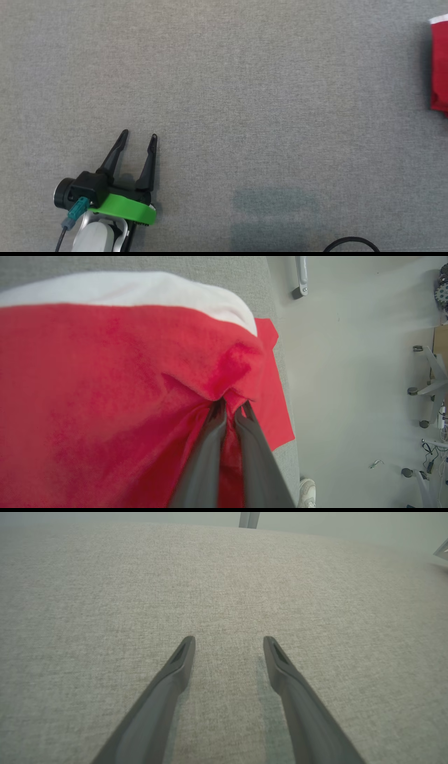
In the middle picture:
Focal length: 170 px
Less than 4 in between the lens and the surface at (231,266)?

No.

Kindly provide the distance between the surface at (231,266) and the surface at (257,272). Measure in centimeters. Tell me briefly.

Measured in 3D, the distance from the surface at (231,266) to the surface at (257,272) is 3.9 cm.

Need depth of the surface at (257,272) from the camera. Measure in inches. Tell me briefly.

Relative to the camera, the surface at (257,272) sits at a depth of 8.4 in.

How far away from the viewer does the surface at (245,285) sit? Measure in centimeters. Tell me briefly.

The range from the camera to the surface at (245,285) is 19.9 cm.

